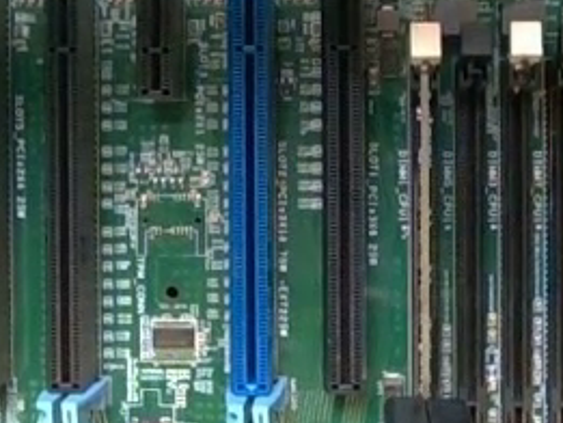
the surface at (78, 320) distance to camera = 19.6 centimeters
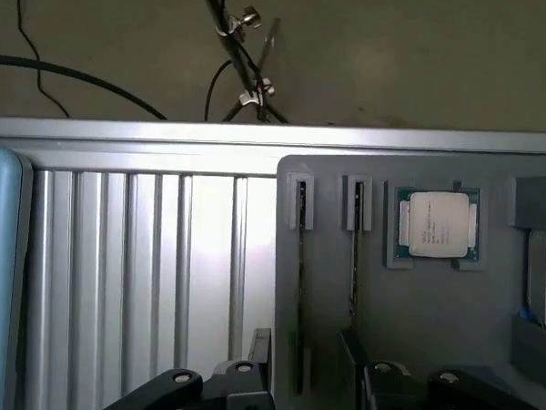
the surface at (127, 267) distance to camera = 25.7 centimeters
